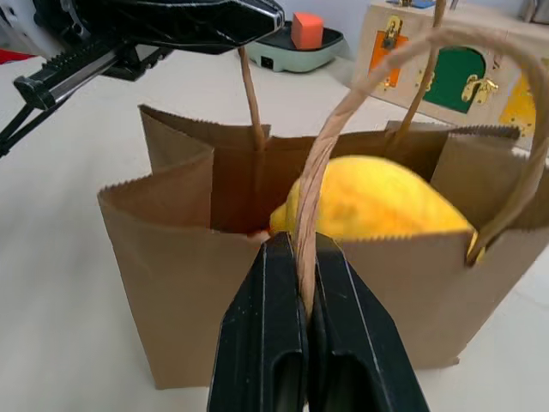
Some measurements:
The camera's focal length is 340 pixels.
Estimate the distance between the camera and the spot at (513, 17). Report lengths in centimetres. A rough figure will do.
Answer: 48 cm
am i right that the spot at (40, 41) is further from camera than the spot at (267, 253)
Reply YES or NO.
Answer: YES
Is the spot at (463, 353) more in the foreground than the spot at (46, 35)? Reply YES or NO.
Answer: NO
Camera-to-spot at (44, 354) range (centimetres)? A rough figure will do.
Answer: 22 cm
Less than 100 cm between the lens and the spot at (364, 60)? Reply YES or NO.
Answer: YES
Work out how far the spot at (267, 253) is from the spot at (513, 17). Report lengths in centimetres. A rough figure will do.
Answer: 60 cm
